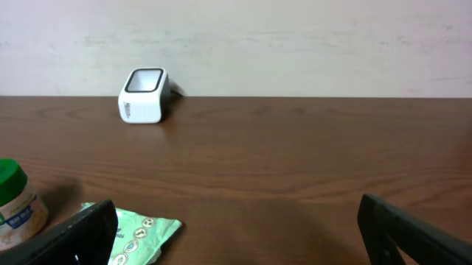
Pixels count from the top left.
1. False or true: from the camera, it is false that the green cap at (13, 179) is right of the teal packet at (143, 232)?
true
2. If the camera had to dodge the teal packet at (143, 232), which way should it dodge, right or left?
right
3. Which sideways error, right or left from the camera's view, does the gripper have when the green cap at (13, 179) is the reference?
right
